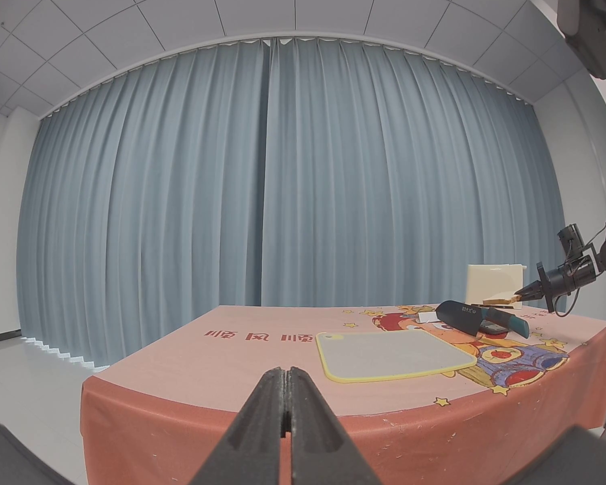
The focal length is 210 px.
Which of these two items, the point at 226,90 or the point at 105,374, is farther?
the point at 226,90

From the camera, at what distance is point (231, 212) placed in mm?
1221

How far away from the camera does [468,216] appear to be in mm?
1333

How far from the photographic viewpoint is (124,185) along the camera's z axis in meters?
1.22

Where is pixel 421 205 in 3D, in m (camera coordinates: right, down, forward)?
(0.768, -0.249, 1.294)

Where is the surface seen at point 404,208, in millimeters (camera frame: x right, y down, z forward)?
(658, -229, 1310)

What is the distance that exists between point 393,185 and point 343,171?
335 millimetres

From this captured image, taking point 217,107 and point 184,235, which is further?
point 217,107

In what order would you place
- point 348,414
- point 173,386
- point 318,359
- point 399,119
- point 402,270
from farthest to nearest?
point 399,119, point 402,270, point 318,359, point 173,386, point 348,414

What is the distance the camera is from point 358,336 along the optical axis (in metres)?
0.41

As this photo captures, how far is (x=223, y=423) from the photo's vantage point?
0.487 ft

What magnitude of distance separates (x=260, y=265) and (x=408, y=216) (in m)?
0.97

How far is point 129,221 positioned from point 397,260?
1812 millimetres

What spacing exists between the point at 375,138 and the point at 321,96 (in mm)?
483

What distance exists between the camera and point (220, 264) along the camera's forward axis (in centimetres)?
117.7

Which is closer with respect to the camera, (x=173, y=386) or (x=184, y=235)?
(x=173, y=386)

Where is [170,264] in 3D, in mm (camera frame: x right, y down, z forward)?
(-838, 131, 1181)

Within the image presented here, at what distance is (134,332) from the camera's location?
1.09 metres

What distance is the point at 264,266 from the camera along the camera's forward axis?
1.17 m

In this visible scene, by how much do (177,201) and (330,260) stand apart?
1.05m

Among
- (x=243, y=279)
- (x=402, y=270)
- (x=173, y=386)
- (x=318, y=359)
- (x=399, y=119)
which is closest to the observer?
(x=173, y=386)

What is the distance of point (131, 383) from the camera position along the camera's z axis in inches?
6.88

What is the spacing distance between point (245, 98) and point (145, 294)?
5.061 ft
